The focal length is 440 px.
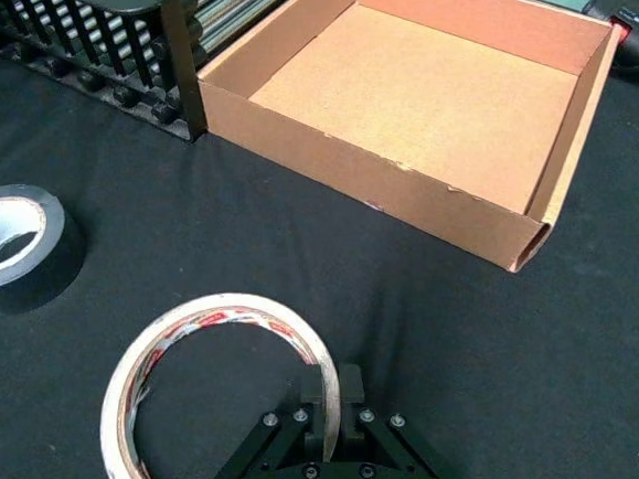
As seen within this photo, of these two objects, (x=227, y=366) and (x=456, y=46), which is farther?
(x=456, y=46)

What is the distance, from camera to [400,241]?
0.750 ft

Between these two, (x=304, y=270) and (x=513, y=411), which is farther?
(x=304, y=270)

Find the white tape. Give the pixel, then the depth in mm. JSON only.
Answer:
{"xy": [214, 383], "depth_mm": 183}

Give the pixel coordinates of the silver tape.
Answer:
[9, 248]

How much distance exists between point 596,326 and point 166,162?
244 millimetres

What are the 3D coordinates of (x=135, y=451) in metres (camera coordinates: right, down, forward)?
(-0.071, 0.082, 0.165)

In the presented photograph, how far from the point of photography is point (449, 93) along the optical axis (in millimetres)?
302

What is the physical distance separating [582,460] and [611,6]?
0.30 metres

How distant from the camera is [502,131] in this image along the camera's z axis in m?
0.28

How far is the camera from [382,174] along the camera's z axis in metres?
0.22

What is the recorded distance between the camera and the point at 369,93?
299 mm

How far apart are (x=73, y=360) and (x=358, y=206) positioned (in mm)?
157

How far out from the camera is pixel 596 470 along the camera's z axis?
0.17 m

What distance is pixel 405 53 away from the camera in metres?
0.33

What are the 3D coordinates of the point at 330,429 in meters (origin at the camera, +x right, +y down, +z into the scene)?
(0.004, 0.075, 0.169)

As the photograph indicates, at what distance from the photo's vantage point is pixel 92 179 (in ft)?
0.81

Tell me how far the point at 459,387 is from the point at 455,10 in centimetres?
28.6

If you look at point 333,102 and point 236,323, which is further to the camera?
point 333,102
